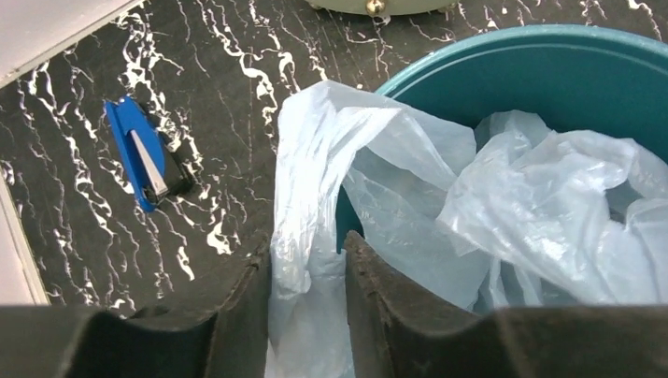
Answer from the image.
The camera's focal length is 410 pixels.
The surface at <629, 22> lies at roughly 46.3 centimeters from the camera.
Of the surface at <55, 164> and the surface at <241, 304>, the more remote from the camera is the surface at <55, 164>.
The surface at <272, 97> lies at roughly 50.8 centimeters from the camera.
Between the surface at <348, 105> and the surface at <629, 22>, the distance is 47.7 centimeters.
